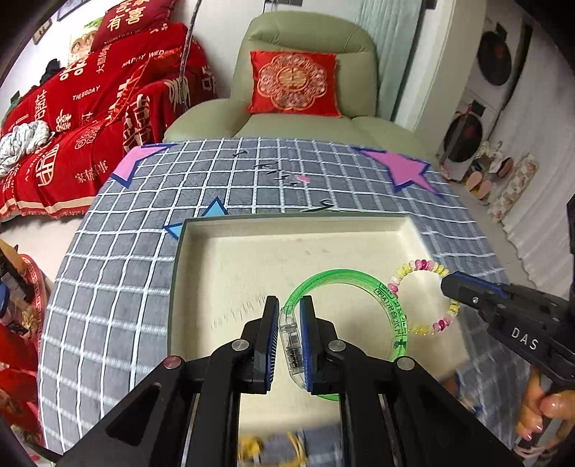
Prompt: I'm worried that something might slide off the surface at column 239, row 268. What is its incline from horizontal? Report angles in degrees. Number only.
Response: 1

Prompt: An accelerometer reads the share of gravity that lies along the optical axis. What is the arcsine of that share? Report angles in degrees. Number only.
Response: 49

